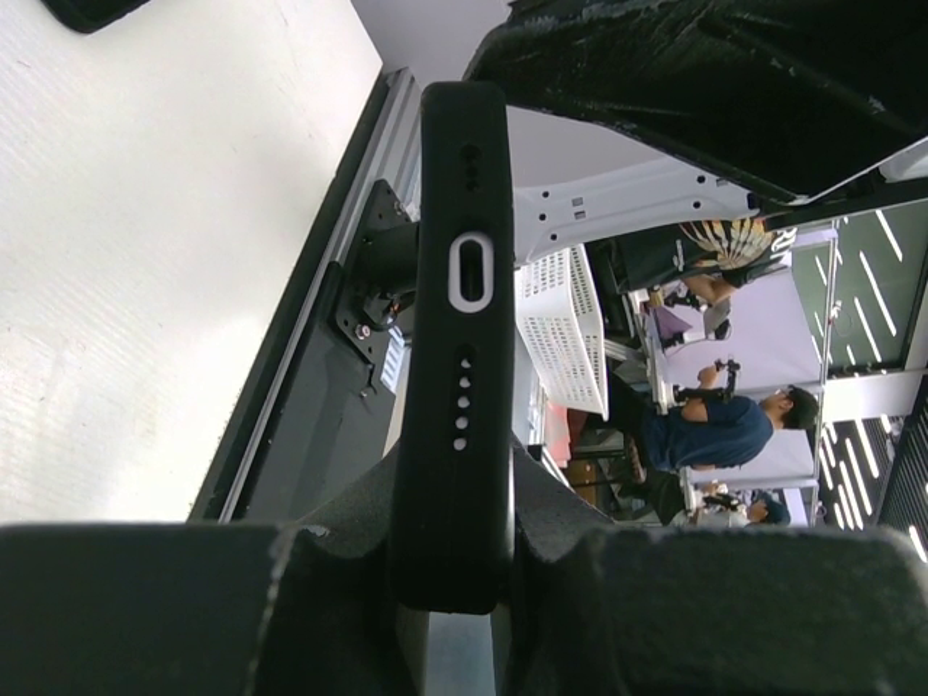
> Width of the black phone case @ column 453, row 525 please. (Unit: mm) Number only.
12
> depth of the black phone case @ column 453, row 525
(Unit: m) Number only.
0.062
